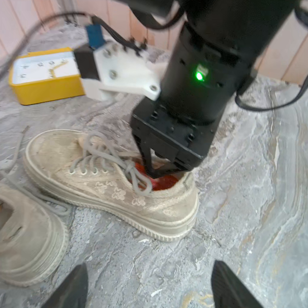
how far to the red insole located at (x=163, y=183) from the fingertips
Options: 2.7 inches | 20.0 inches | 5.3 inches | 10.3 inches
5.3 inches
